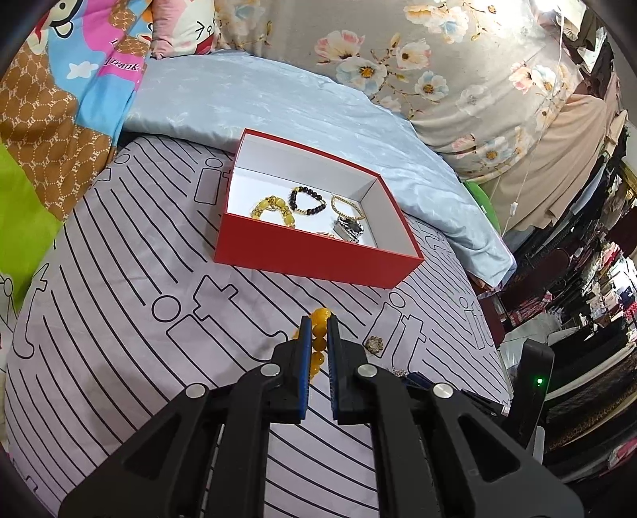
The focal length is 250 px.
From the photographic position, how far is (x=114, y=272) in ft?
0.53

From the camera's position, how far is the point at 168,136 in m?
0.30

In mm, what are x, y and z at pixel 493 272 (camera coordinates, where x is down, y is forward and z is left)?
(42, 626, -550)

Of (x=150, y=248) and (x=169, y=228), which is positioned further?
(x=169, y=228)

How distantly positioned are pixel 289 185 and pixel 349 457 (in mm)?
355

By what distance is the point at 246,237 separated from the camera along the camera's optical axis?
8.04 inches

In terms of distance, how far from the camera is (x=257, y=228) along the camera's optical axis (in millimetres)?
197

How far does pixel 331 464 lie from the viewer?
0.500 feet

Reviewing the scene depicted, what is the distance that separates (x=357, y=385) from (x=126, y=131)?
0.44 metres

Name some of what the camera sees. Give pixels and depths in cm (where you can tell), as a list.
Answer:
- yellow bead bracelet (275, 205)
- red box (315, 255): 23.5 cm
- dark bead bracelet (307, 199)
- pale blue quilt (279, 108): 47.3 cm
- thin gold chain bracelet (347, 205)
- silver wristwatch (349, 229): 34.1 cm

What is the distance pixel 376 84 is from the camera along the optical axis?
0.92m

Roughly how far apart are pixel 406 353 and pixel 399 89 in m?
1.17

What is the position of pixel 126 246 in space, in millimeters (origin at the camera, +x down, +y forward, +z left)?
(-12, 182, 184)

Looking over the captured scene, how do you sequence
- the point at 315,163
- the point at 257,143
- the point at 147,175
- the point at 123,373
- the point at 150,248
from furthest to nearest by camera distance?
the point at 315,163, the point at 257,143, the point at 147,175, the point at 150,248, the point at 123,373

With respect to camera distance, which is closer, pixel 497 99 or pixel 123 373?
pixel 123 373

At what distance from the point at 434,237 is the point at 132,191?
0.55 meters

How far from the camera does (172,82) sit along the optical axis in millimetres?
356

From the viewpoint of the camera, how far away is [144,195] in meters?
0.23
